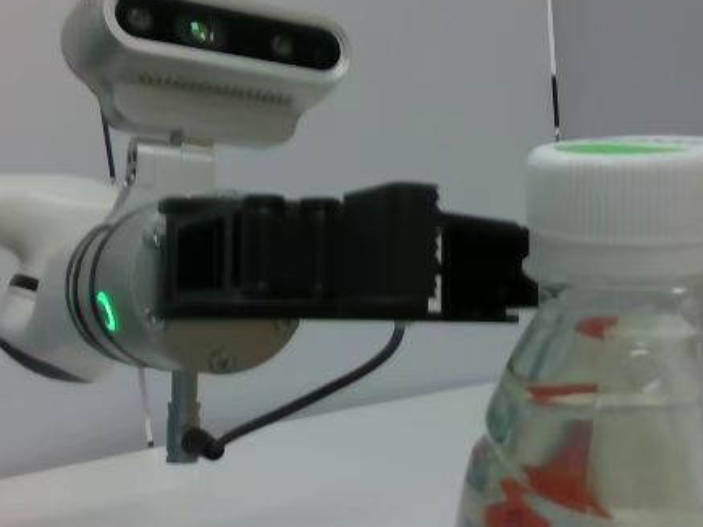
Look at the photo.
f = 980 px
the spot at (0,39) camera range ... 79.1 centimeters
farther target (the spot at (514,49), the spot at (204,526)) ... the spot at (514,49)
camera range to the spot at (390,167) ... 88.2 centimeters
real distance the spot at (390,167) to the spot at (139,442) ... 32.7 centimeters
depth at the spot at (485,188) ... 90.7 centimeters
